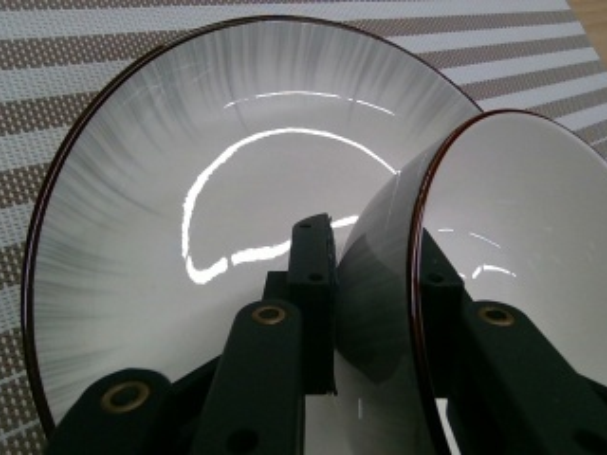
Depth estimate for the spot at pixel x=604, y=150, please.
Around 0.257 metres
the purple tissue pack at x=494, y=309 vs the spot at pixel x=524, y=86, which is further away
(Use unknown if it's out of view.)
unknown
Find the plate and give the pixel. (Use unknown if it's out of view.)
x=126, y=247
